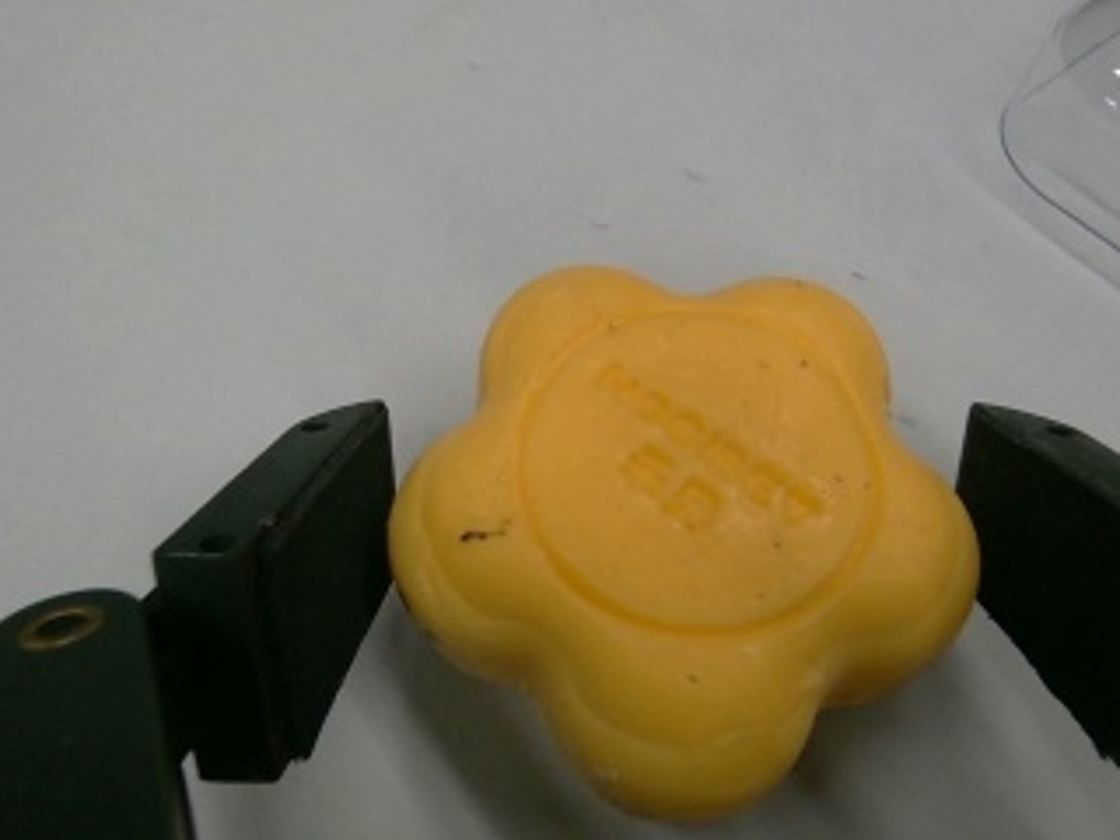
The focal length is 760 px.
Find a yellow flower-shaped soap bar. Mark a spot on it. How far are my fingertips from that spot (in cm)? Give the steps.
Where the fingertips would meet: at (667, 463), depth ≈ 11.2 cm
Yellow flower-shaped soap bar: at (684, 544), depth ≈ 7.5 cm
Ahead = object depth - fingertip depth = 7.5 - 11.2 = -3.7 cm
Right of the fingertips ≈ -0.1 cm
Down from the fingertips ≈ 0.6 cm
Straight-line distance = √(ahead² + right² + down²) = √((-3.7)² + (-0.1)² + 0.6²) = 3.7 cm
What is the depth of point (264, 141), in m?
0.146
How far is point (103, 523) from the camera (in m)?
0.110
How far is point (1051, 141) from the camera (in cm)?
15.3
